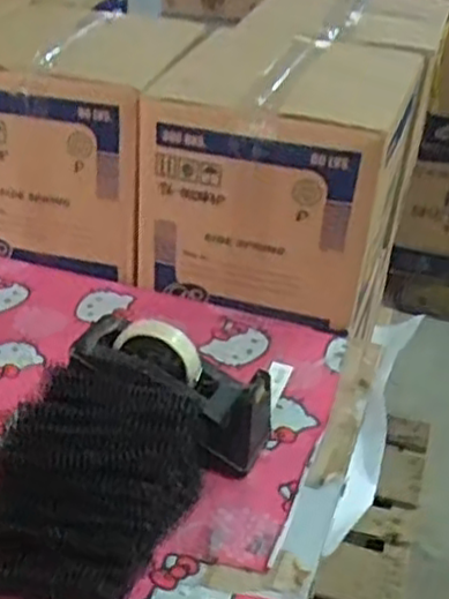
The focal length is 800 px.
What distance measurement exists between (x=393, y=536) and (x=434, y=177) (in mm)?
986

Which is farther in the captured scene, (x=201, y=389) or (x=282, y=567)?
(x=201, y=389)

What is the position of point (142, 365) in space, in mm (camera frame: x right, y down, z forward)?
(-79, 64, 766)

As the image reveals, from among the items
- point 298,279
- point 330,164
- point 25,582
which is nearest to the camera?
point 25,582

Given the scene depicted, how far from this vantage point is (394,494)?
159.5cm

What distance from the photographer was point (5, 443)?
683 mm

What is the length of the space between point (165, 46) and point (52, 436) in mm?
566

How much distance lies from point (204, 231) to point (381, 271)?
43.9cm

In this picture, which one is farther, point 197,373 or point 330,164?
point 330,164

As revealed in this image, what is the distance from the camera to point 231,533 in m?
0.717

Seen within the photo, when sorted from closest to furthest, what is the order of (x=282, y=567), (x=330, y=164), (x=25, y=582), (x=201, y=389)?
1. (x=25, y=582)
2. (x=282, y=567)
3. (x=201, y=389)
4. (x=330, y=164)

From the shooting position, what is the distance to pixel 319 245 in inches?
37.05

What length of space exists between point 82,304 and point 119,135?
8.51 inches

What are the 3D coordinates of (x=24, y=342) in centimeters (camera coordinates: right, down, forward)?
(-23.5, 5.0, 92.2)

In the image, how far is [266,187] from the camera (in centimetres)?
91.4

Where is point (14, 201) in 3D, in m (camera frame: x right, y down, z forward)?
(-0.272, -0.127, 1.027)

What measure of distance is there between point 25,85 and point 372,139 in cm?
39.5

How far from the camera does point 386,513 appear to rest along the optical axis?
1548 mm

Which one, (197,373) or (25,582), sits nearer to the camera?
(25,582)

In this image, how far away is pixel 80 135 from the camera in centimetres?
94.3

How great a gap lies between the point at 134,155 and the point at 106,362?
0.281 meters

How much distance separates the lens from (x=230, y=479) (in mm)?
769

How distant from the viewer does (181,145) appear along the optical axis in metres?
0.905
